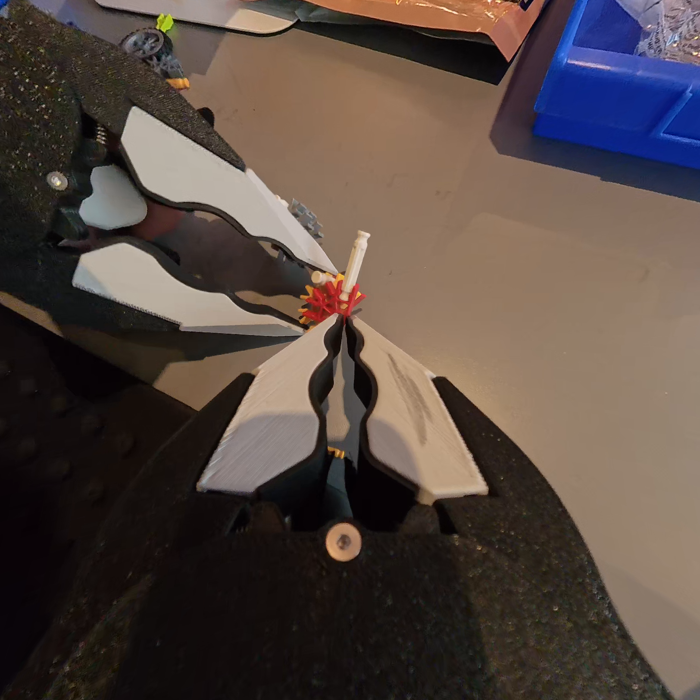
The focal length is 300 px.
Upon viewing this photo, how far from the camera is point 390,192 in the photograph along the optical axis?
0.20 m

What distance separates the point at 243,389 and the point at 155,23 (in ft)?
1.33

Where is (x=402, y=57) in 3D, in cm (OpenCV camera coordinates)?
(4.1, -23.5, 24.2)

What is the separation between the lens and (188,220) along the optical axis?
207 millimetres

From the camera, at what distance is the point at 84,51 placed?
9.7cm

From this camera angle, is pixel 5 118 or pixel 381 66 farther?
pixel 381 66

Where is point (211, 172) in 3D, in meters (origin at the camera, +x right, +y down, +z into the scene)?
(-0.057, -0.072, 0.121)

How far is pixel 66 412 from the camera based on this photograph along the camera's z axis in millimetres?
149

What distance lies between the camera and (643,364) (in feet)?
0.52

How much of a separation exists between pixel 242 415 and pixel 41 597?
0.14 meters

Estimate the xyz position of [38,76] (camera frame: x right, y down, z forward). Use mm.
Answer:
(-97, -85, 92)

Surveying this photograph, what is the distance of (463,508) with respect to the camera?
0.200 feet

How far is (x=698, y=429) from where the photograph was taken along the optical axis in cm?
14.6

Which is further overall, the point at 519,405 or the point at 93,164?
the point at 519,405

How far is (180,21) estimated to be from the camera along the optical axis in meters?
0.28

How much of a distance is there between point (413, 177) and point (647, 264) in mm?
147

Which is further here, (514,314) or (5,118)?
(514,314)

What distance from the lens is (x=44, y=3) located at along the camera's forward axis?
0.999ft

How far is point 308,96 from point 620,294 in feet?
0.85

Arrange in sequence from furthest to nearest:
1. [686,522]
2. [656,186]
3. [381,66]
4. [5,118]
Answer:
[381,66]
[656,186]
[686,522]
[5,118]

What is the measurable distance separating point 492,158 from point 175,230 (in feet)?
0.73

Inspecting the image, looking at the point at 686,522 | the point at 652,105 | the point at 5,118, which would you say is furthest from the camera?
the point at 652,105

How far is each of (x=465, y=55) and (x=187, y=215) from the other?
24.7 cm
